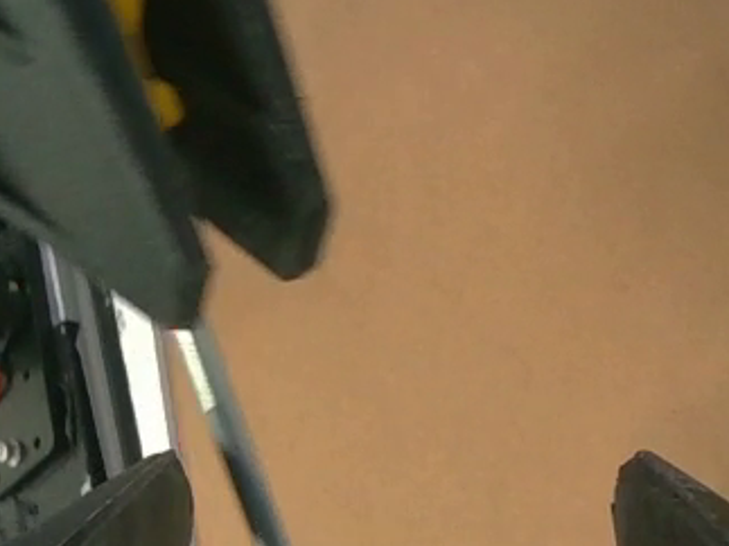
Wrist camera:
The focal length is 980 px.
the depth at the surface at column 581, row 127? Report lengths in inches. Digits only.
12
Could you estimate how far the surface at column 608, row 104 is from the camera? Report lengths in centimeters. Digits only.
31
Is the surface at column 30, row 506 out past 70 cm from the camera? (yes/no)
no
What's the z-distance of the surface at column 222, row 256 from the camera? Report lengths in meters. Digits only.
0.42
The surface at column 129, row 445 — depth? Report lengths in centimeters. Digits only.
46
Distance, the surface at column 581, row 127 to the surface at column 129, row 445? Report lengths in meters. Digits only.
0.27
